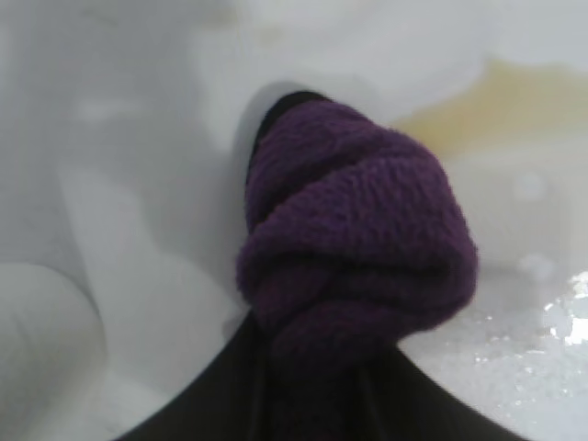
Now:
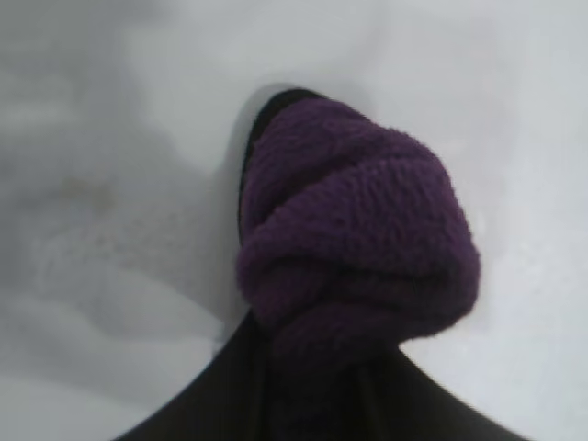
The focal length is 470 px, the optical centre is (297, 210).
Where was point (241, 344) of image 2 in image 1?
on the gripper
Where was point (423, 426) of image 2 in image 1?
on the gripper
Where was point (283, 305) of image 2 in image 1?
moved
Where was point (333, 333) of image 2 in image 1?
on the gripper
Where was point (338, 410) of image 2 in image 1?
on the gripper
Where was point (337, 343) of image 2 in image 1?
on the gripper
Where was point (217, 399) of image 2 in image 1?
on the gripper
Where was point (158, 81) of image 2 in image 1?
out of view
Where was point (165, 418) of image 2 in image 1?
on the gripper
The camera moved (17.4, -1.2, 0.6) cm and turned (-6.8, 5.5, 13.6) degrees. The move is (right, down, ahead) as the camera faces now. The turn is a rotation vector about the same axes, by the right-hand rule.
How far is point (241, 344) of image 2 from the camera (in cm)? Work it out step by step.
Same point in image 1: it moves with the camera, so can't triangulate
Estimated depth: about 9.3 cm
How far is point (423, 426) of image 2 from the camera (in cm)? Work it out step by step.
Same point in image 1: it moves with the camera, so can't triangulate
Estimated depth: about 6.5 cm
